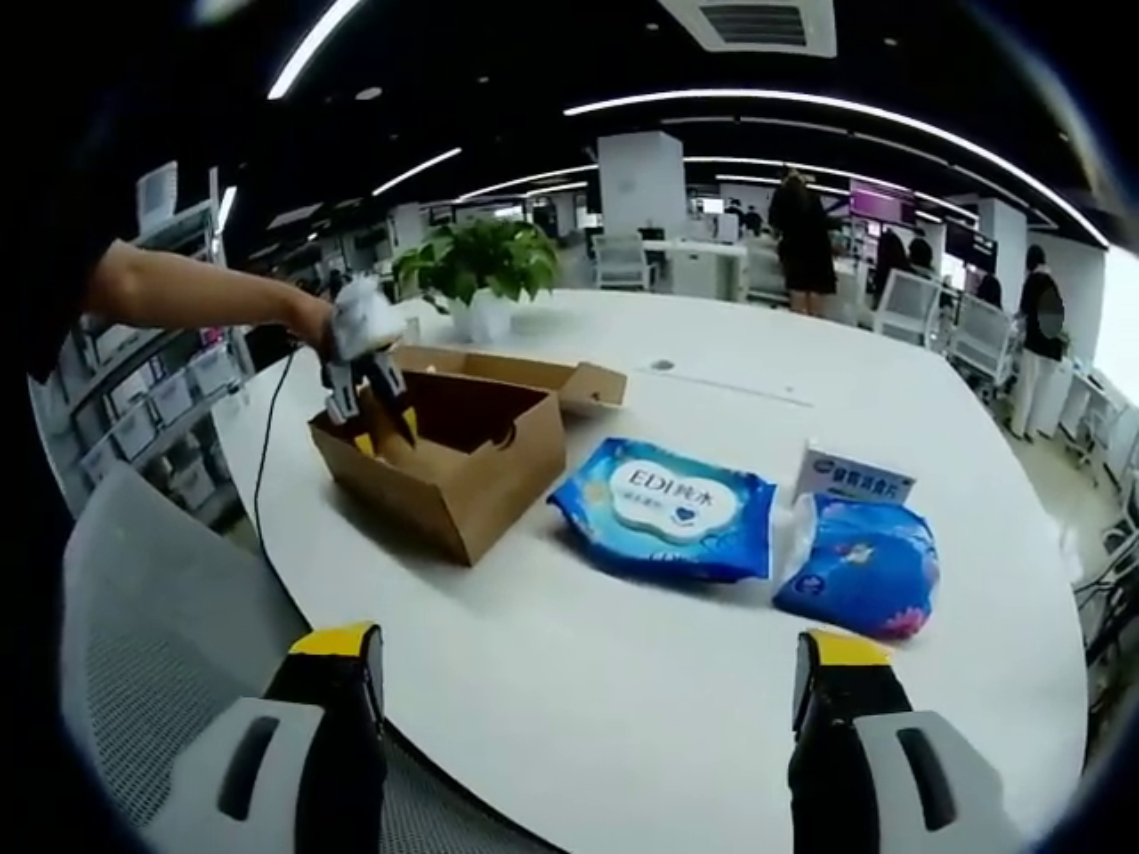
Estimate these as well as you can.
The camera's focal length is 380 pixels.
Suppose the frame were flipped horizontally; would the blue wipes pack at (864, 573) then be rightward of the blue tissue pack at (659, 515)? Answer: No.
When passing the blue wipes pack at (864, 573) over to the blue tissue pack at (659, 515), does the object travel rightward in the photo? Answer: No.
